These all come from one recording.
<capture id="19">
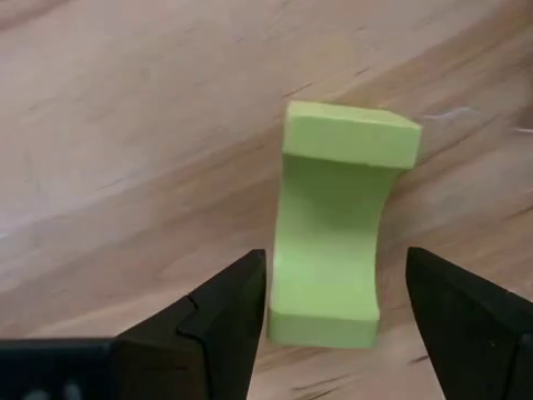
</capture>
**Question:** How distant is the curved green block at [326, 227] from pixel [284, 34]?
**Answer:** 2.1 inches

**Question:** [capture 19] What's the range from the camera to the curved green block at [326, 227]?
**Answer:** 3.9 inches

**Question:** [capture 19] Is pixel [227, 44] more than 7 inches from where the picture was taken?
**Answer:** nope

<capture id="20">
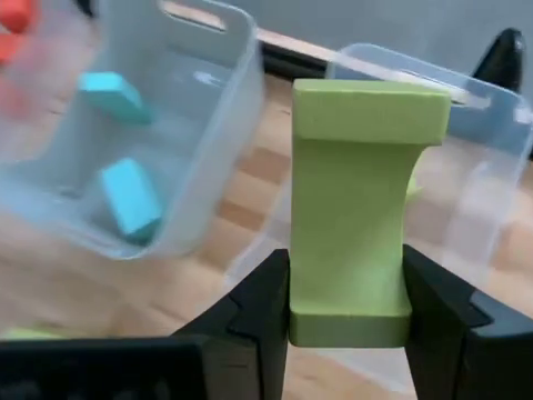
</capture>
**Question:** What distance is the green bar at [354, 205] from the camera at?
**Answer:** 3.4 inches

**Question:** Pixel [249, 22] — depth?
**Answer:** 10.4 inches

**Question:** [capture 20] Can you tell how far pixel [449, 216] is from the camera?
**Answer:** 11.1 inches

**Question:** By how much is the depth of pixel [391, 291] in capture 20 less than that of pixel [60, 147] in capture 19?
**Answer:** 1.2 inches

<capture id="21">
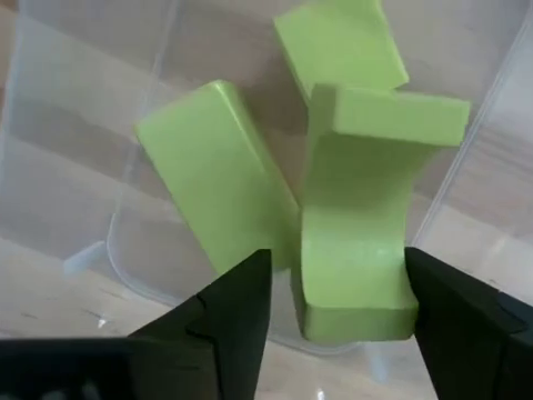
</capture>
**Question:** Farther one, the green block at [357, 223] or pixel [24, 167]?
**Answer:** pixel [24, 167]

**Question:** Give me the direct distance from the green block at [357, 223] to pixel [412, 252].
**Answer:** 0.7 inches

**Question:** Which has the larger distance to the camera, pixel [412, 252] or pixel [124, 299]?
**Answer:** pixel [124, 299]

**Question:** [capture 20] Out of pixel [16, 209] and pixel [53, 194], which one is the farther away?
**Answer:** pixel [53, 194]

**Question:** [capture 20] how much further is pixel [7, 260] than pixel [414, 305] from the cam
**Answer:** 10.6 inches

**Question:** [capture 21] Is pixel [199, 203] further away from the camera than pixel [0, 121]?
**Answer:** nope

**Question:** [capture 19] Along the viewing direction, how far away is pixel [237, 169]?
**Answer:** 4.4 inches

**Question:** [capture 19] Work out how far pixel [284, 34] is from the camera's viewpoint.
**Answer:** 3.8 inches

